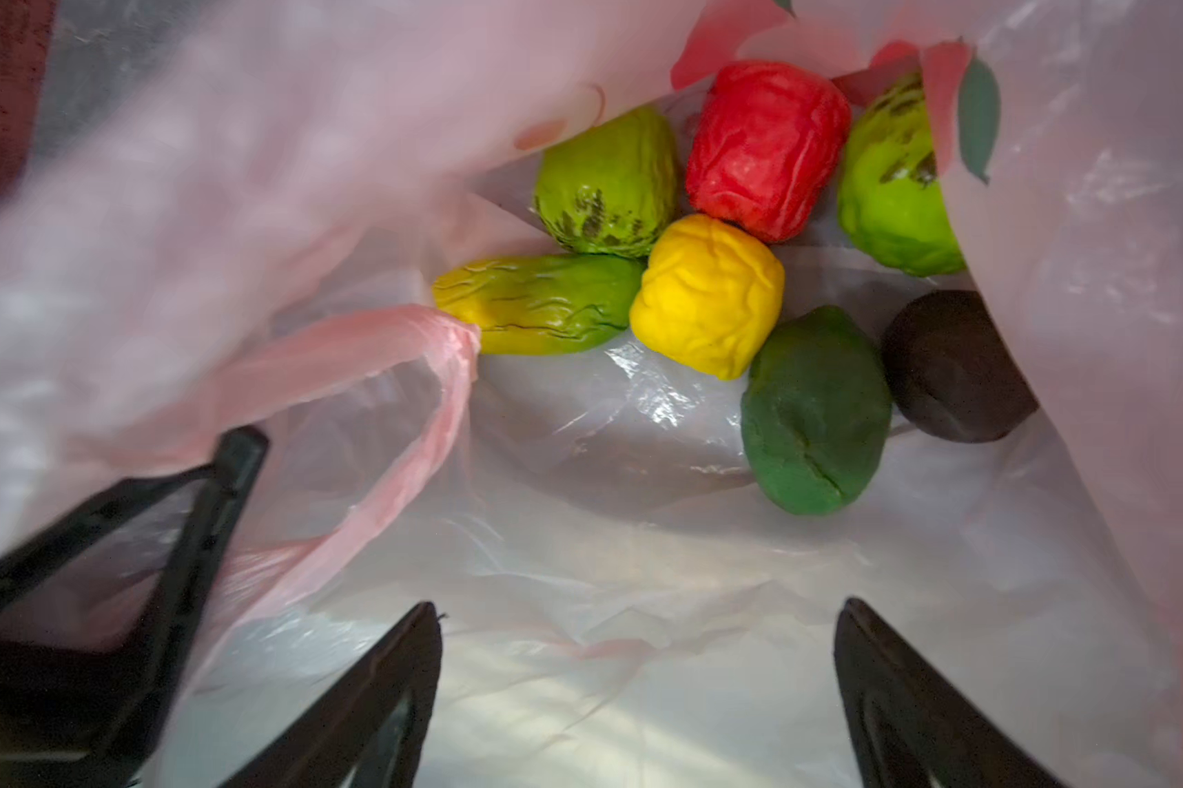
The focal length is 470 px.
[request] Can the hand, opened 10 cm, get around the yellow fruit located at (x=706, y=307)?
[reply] Yes
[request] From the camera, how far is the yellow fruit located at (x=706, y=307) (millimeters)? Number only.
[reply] 194
